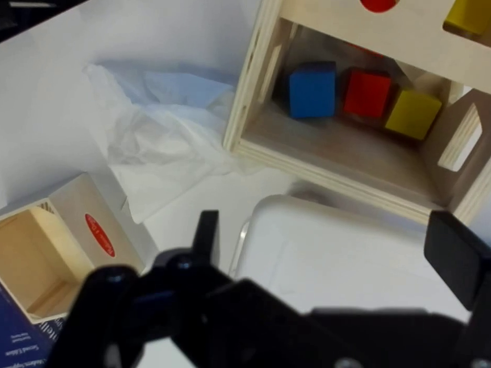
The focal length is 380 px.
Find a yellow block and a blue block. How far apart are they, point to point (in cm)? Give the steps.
Yellow block: pixel (414, 114), depth ~ 28.5 cm
Blue block: pixel (312, 90), depth ~ 26.1 cm
Offset across the image ~ 8.0 cm
Depth offset = 28.5 - 26.1 = 2.4 cm
Total distance = sqrt(offset across the image**2 + depth offset**2) = sqrt(8.0**2 + 2.4**2) = 8.4 cm
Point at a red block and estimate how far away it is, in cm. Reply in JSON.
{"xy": [367, 93], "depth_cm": 28.3}
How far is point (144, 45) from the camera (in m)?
0.35
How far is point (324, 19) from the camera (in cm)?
18.2
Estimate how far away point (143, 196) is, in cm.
40.7
